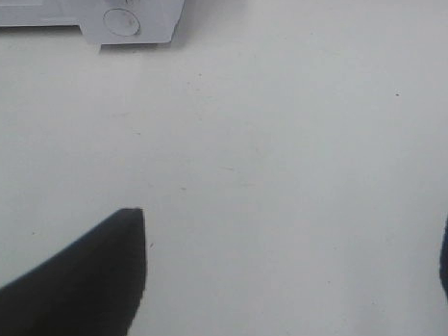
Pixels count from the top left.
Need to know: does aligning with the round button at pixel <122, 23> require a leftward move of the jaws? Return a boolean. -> true
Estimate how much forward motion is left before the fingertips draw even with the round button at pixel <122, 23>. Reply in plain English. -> The approach-axis offset between the TCP and the round button at pixel <122, 23> is 40.8cm.
